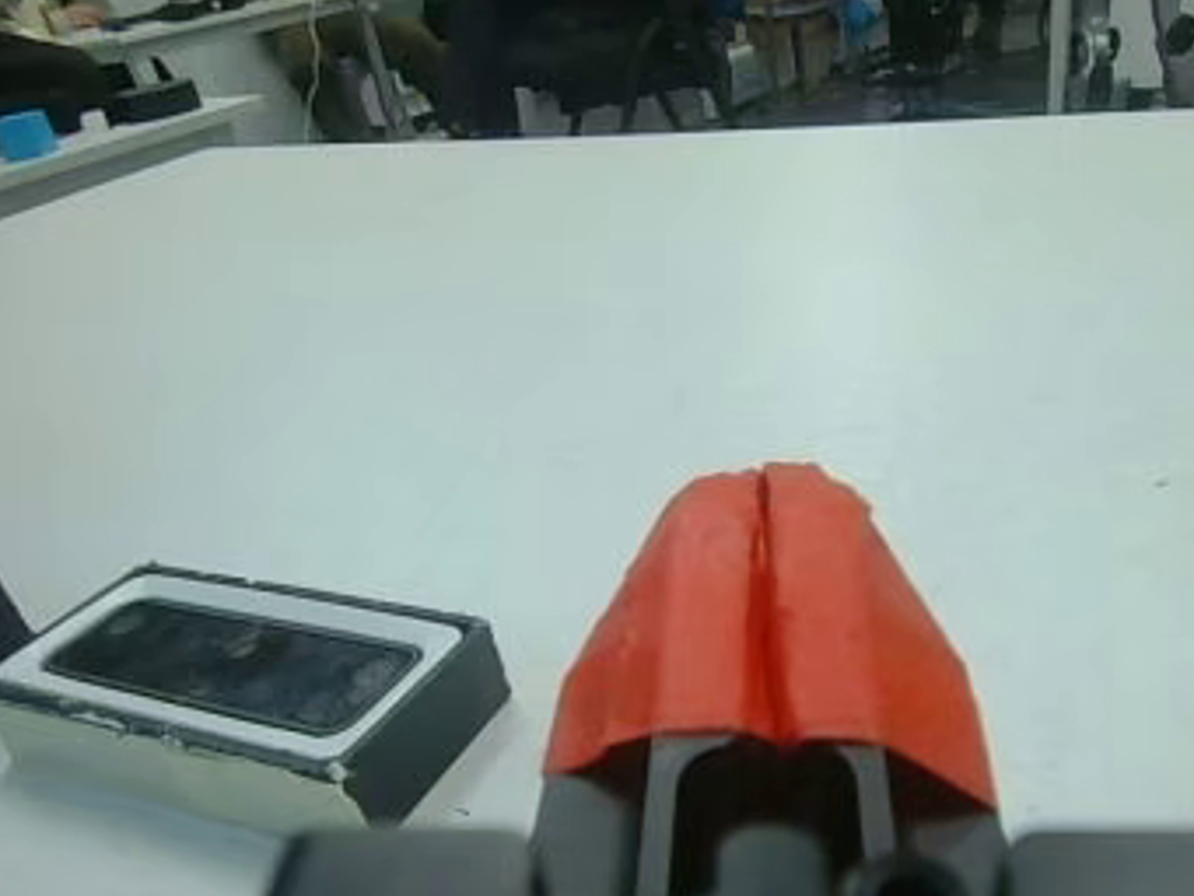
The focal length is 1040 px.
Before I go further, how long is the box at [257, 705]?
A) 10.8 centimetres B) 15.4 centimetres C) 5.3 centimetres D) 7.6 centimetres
A) 10.8 centimetres
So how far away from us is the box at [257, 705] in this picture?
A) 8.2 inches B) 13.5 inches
A) 8.2 inches
